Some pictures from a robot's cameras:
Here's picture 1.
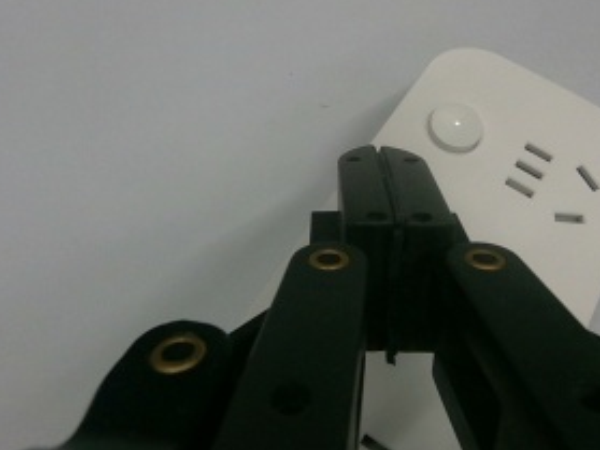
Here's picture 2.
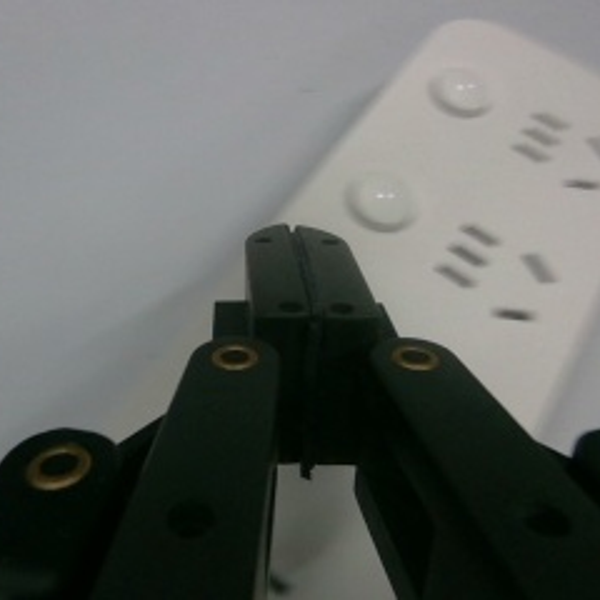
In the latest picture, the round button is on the right.
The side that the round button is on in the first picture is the right.
